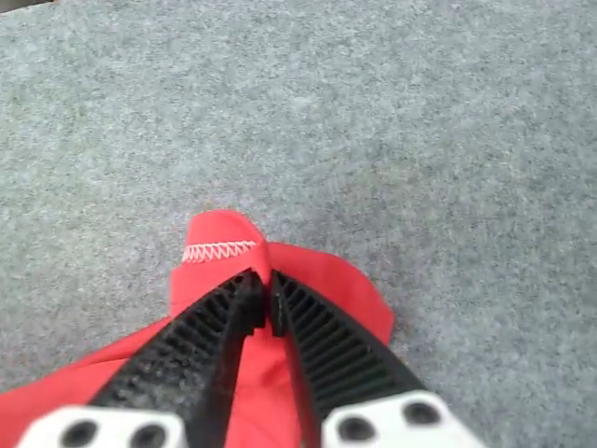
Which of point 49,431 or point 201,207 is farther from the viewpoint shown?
point 201,207

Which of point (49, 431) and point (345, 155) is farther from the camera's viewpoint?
point (345, 155)

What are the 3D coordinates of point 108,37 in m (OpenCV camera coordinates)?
(-0.124, -0.122, 0.285)

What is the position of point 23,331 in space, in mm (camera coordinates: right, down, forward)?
(-172, 72, 271)

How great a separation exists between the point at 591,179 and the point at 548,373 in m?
0.094

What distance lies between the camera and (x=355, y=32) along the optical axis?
0.244 metres

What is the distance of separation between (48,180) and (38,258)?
51mm

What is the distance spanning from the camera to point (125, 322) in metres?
0.253

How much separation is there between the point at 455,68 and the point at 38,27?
0.934ft

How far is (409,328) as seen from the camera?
213mm

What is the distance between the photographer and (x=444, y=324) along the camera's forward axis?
0.209 meters

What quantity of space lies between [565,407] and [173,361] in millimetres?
185

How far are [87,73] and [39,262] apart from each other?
0.424ft

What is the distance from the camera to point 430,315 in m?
0.211

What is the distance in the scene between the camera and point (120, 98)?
276mm

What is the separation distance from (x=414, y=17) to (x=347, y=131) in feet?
0.241

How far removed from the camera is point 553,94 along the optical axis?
0.214m

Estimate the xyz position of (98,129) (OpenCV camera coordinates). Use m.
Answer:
(-0.127, -0.059, 0.278)

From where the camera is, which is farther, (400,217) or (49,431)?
(400,217)

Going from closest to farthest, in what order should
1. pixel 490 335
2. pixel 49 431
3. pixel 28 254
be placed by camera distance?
pixel 49 431, pixel 490 335, pixel 28 254

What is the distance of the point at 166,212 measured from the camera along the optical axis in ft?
0.841

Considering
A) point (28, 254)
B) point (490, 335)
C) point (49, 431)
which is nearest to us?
point (49, 431)

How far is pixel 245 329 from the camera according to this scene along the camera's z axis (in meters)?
0.121
